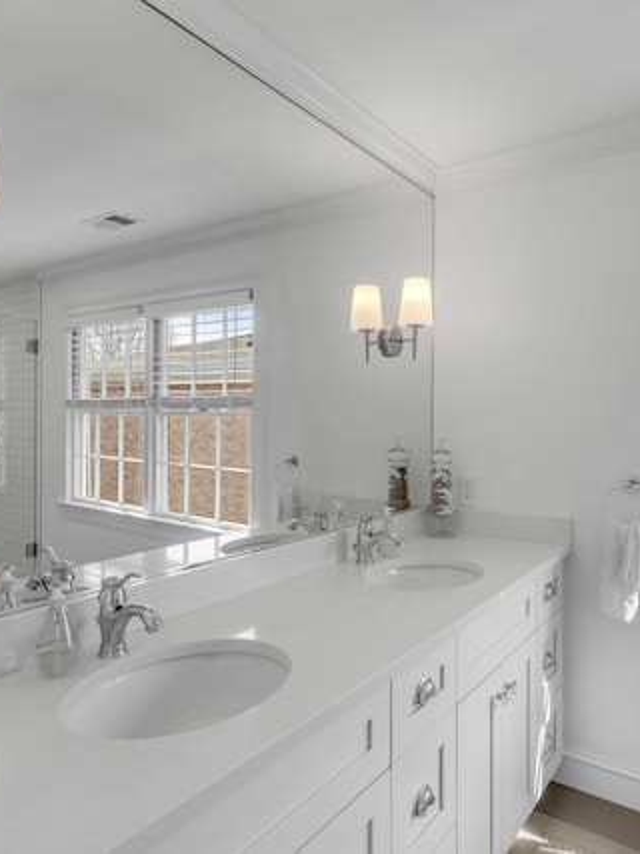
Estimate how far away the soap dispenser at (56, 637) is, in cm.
115.7
